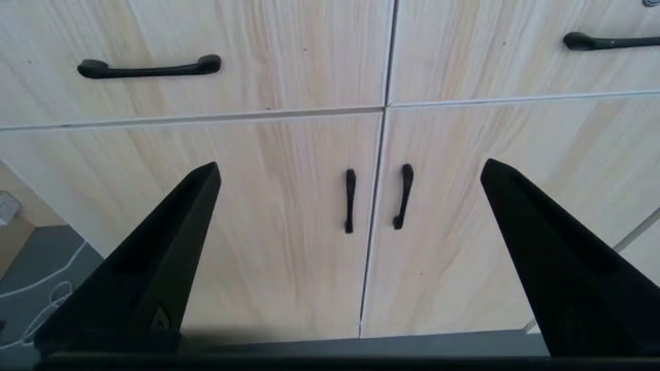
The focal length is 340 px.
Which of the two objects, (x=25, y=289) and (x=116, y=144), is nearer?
(x=116, y=144)

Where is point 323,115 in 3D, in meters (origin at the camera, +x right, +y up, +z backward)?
(-0.005, 0.080, -0.384)

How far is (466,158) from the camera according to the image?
1.545ft

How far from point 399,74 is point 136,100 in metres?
0.27

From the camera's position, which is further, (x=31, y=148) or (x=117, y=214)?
(x=117, y=214)

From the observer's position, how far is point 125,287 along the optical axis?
6.9 cm

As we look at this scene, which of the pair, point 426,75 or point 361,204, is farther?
point 361,204

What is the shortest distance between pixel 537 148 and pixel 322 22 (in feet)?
1.16

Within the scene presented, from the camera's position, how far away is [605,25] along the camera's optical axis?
0.33 m

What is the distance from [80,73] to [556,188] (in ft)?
2.10

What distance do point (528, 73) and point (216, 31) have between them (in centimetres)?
32.5

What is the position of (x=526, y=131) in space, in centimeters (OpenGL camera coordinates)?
(25.9, 7.3, -44.3)

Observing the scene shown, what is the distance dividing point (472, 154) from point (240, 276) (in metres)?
0.47

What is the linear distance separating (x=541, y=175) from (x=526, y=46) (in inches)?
9.60

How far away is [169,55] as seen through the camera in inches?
12.22

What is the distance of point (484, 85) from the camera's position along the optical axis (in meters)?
0.38

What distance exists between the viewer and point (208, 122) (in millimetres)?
376

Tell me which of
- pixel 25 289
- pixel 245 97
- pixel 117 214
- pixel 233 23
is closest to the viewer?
pixel 233 23

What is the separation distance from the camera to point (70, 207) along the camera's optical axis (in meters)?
0.48

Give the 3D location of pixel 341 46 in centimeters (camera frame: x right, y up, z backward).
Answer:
(1.4, 13.3, -32.3)

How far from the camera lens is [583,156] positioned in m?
0.49

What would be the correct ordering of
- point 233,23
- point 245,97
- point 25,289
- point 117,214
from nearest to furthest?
point 233,23 < point 245,97 < point 117,214 < point 25,289

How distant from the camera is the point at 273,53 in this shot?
12.57 inches
